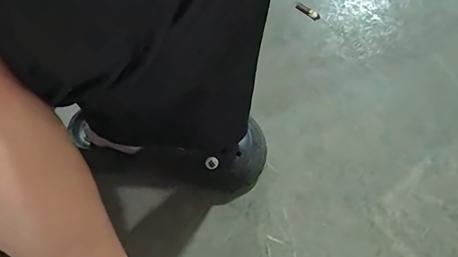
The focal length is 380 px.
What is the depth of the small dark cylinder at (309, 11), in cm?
61.5
